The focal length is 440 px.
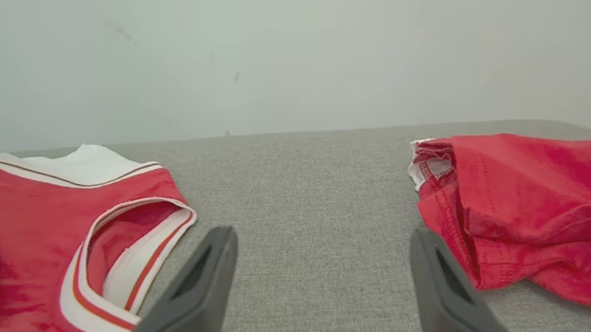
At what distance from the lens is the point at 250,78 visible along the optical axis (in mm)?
725

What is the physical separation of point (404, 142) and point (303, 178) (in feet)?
0.379

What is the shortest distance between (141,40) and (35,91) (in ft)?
0.664

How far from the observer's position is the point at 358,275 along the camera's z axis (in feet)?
0.820

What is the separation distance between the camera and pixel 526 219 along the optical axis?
230 mm

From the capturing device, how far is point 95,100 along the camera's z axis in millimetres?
745

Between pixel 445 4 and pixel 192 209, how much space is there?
53.9 centimetres

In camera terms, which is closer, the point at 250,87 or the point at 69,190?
the point at 69,190

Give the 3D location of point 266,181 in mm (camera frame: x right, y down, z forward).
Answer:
(-23, 14, 359)

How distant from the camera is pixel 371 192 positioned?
330 mm

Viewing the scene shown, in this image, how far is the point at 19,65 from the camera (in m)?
0.720

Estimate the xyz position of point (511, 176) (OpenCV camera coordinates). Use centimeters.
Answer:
(12.6, 0.7, 24.8)

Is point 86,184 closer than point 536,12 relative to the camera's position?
Yes

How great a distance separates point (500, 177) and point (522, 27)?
0.549 metres

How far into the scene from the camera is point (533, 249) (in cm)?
22.6

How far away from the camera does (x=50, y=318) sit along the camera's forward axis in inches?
8.71

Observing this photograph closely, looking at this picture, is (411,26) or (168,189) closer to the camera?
(168,189)

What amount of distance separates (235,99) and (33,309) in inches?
21.48

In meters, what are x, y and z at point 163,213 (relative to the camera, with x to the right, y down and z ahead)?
(-0.091, 0.034, 0.312)

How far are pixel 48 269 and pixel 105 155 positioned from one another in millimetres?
173

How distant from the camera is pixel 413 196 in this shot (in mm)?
321
